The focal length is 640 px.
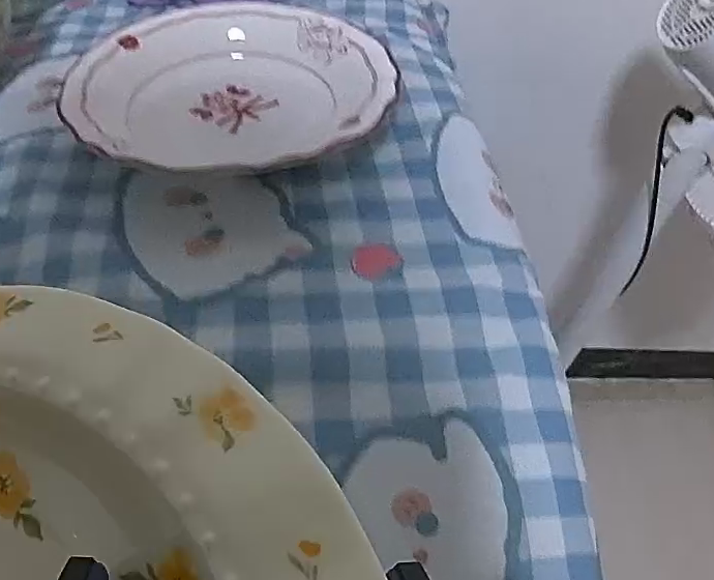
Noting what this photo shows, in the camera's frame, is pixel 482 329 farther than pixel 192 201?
No

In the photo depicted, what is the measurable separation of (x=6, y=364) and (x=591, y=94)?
2.227ft

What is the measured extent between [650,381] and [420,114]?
1.006m

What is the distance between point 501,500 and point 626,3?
0.564 m

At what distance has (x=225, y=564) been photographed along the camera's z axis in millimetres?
93

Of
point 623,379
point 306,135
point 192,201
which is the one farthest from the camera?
point 623,379

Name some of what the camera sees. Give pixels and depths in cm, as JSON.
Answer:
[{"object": "pink-rimmed plate", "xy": [228, 102], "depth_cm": 34.2}]

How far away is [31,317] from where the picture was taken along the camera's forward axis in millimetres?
124

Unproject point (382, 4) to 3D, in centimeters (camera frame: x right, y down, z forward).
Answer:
(2.6, -21.4, 44.6)

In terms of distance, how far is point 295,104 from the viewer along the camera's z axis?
1.125 feet

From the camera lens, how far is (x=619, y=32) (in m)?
0.595

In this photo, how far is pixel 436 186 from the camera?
1.028 ft

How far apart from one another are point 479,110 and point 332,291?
471 millimetres

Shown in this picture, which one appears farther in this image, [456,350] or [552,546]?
[456,350]

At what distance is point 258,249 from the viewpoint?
0.277 m

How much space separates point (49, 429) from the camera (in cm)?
11.4

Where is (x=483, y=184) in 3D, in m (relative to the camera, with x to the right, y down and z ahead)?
(0.064, -0.054, 0.315)

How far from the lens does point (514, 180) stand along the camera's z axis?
2.459ft
